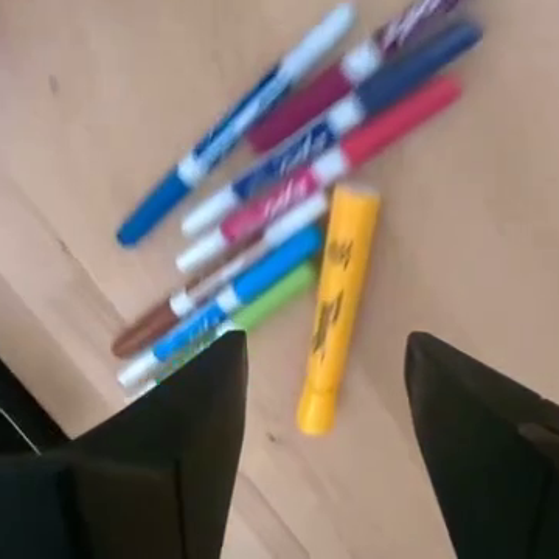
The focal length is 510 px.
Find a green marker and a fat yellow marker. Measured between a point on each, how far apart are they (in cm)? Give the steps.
Green marker: at (255, 312), depth ≈ 24.2 cm
Fat yellow marker: at (354, 199), depth ≈ 20.6 cm
Gap in the image plane ≈ 6.4 cm
Depth gap = 24.2 - 20.6 = 3.6 cm
Straight-line distance = √(gap in the image plane² + depth gap²) = √(6.4² + 3.6²) = 7.3 cm
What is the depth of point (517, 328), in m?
0.23
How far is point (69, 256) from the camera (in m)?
0.27
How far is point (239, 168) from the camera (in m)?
0.23
